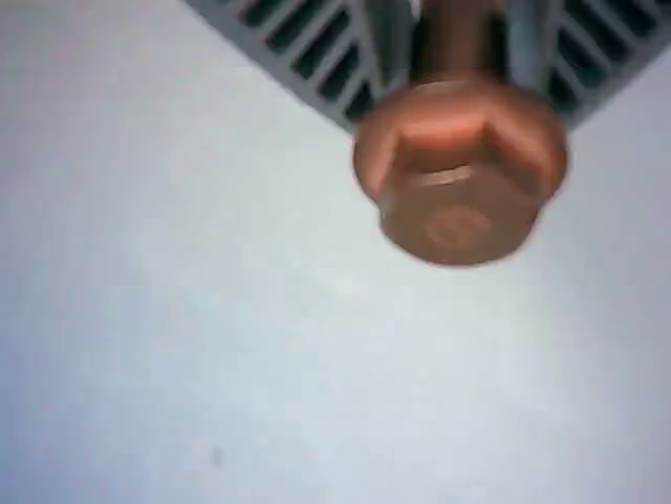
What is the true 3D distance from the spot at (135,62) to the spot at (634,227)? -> ~8.1 in.
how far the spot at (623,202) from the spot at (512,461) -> ~5.1 in.
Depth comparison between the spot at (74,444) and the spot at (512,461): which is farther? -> The spot at (74,444).
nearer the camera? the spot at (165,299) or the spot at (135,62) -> The spot at (135,62).
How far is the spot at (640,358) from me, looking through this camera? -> ~8.0 in.
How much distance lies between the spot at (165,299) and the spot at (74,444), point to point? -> ~4.5 in.
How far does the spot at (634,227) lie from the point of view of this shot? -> ~7.4 in.
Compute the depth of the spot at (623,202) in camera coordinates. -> ~7.3 in.
